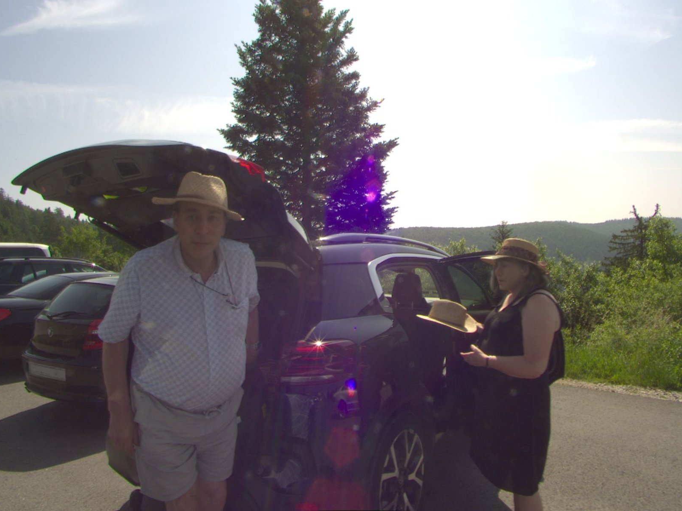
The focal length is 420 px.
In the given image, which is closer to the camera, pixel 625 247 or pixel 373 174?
pixel 373 174

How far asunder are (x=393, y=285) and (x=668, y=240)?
573 inches

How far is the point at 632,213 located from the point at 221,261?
202ft

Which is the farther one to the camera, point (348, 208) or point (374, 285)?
point (348, 208)

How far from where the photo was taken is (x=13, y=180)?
2.05 m

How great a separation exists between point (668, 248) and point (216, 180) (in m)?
16.6

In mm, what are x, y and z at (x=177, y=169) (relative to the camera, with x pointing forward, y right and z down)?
(1350, -515, -260)

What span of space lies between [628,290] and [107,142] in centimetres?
1428

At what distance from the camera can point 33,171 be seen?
6.21ft

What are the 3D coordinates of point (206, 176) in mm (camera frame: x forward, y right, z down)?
(1368, -432, -243)

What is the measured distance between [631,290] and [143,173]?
46.9 ft

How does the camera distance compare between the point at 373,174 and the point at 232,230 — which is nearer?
the point at 232,230

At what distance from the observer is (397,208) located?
13.7 meters

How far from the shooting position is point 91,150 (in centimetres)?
157

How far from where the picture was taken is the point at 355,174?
12.8 m

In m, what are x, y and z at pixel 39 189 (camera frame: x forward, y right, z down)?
(1.96, -1.37, -0.29)

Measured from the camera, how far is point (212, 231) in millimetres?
1683

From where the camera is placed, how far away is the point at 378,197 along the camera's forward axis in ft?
41.5

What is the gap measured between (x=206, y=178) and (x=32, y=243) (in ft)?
141

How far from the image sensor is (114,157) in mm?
1575

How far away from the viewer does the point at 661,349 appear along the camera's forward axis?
628 cm

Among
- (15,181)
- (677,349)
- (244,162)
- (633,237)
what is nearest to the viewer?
(244,162)

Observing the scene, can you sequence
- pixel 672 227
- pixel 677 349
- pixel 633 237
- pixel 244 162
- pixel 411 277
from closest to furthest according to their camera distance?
pixel 244 162 → pixel 411 277 → pixel 677 349 → pixel 672 227 → pixel 633 237
